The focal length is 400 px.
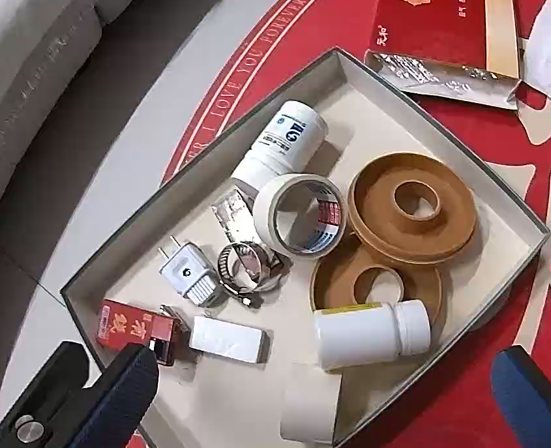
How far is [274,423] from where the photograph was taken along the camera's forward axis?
0.802 ft

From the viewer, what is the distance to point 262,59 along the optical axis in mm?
342

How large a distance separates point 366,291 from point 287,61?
0.210m

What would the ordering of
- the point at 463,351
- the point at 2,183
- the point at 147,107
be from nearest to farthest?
the point at 463,351 → the point at 2,183 → the point at 147,107

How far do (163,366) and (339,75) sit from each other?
0.261 m

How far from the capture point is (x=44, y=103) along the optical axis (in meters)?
0.777

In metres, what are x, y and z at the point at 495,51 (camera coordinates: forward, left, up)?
(0.268, -0.173, 0.142)

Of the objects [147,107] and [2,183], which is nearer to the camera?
[2,183]

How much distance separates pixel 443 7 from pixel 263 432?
1.201 ft

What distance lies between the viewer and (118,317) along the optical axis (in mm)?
269

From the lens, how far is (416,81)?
11.25 inches

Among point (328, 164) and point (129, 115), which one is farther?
point (129, 115)

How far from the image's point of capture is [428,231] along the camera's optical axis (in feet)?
0.783

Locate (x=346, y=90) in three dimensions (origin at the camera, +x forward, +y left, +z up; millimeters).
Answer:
(308, -55, 107)

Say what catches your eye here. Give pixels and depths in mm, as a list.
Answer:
- plain white pill bottle (371, 334): 203 mm
- short white cylinder (312, 409): 199 mm
- small white rectangular block (227, 340): 259 mm
- blue label (283, 141): 261 mm
- metal hose clamp (247, 265): 271 mm
- shallow grey cardboard tray (456, 151): 250 mm

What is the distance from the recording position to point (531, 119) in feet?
0.878

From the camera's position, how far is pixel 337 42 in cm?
33.1

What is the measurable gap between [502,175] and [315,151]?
0.140 meters
